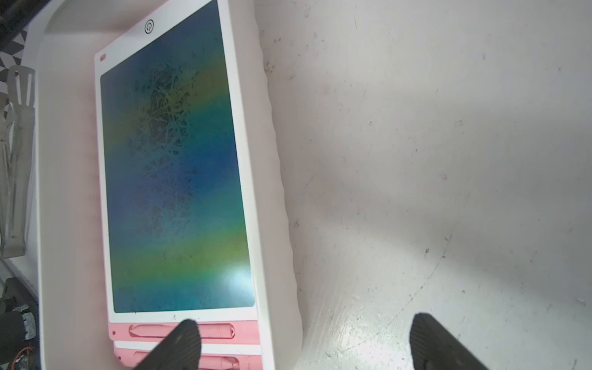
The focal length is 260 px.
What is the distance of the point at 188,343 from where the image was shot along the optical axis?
8.7 cm

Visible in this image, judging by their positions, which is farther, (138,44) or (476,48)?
(138,44)

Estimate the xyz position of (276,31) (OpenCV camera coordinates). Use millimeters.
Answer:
(-17, -122, 216)

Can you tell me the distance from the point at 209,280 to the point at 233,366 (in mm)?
61

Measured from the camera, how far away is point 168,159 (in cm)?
19.9

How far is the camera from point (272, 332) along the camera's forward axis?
125 millimetres

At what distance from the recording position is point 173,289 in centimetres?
19.2

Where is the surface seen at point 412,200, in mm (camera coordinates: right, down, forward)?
(76, 9, 174)

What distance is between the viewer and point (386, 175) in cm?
18.1

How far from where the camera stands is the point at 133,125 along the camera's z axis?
215mm

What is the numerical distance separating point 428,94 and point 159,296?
24.0 cm

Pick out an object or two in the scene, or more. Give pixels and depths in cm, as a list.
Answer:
- top writing tablet (174, 154): 19.6 cm

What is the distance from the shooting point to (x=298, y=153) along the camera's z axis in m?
0.201

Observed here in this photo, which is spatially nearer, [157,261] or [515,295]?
[515,295]

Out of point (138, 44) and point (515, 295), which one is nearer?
point (515, 295)

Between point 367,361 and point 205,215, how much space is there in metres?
0.146

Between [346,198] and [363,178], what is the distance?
0.018 metres

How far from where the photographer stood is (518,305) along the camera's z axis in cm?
15.2
